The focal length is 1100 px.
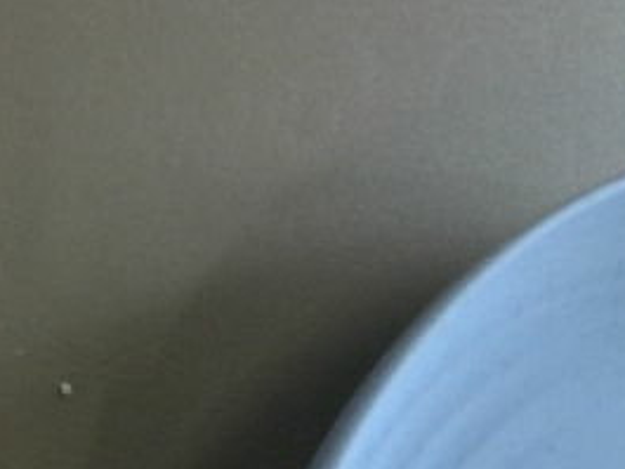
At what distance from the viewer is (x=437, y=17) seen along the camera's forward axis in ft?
0.689

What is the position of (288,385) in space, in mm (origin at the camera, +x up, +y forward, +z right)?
(-26, 189, -4)

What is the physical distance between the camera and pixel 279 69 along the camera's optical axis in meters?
0.192

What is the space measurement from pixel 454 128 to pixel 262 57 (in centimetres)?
4.1

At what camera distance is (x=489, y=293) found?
0.580 ft

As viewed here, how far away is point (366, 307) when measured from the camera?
19.8 cm

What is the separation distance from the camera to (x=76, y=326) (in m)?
0.171

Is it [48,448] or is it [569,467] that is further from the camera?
[569,467]

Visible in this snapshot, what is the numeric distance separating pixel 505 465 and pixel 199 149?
0.263 feet

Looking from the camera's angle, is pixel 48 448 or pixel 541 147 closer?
pixel 48 448

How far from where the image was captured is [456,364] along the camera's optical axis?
0.183 meters

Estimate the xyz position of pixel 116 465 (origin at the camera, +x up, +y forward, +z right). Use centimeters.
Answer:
(-3.7, 17.3, -3.1)

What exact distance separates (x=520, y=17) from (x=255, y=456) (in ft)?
0.327

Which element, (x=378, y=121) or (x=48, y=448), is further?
(x=378, y=121)

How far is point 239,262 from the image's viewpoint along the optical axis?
0.610ft

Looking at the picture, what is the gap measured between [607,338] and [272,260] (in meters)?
0.068

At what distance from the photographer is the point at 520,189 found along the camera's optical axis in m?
0.217

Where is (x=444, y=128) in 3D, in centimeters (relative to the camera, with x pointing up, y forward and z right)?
(2.0, 20.9, 2.4)

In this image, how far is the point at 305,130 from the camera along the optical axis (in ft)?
0.637

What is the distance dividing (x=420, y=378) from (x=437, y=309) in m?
0.013
